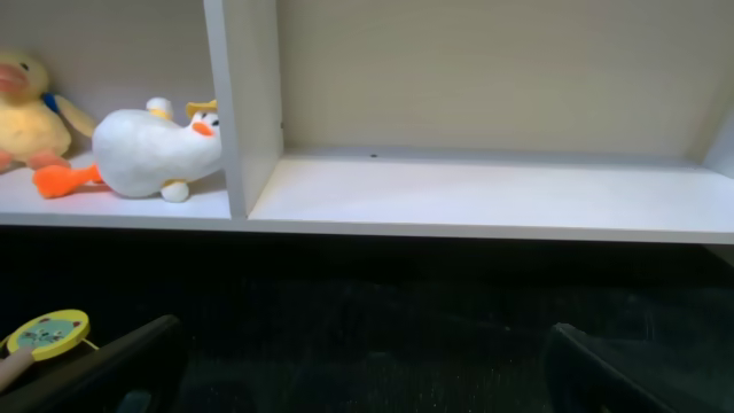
In this picture, how far from the camera is point (512, 101)? Answer in a sentence.
=> Its depth is about 46.8 centimeters.
Say whether point (55, 235) sits closer to the lens than point (638, 329) does.
=> no
Please compute the straight-line distance between point (584, 154) and point (512, 101). Tell me briefly.
=> ~12.7 centimeters
